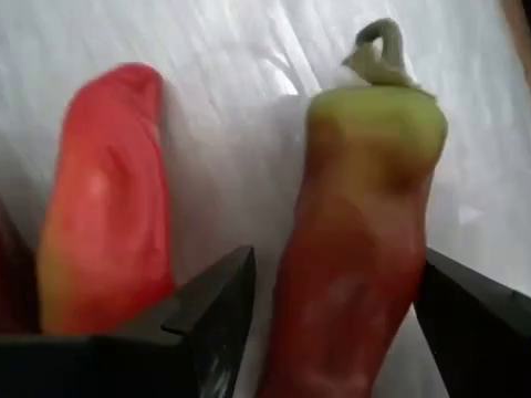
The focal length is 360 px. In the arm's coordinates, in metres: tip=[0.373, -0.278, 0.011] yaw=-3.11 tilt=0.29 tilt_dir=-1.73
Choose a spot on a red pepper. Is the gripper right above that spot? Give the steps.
Red pepper: at (105, 278)
Spot straight below the gripper: (330, 262)
Gap right in the image ≈ -0.051 m
Gap up in the image ≈ 0.006 m, ignoring height (the point only appears below the landing spot because of the viewpoint)
Image right, in the arm's axes = (cos(yaw), sin(yaw)) = (cos(-3.11), sin(-3.11)) = (-1.000, -0.032)
Image up, in the arm's axes = (-sin(yaw), cos(yaw)) = (0.032, -1.000)
Move = gap right · image right + gap up · image up = -0.051 · (-1.000, -0.032) + 0.006 · (0.032, -1.000) = (0.051, -0.004) m
New position = tip + move = (0.373, -0.278) + (0.051, -0.004) = (0.424, -0.282) m
Distance to move = √(0.051² + (-0.004)²) = 0.051 m
Lined up (within 0.02 m)? 0.051 ≥ 0.02, so no
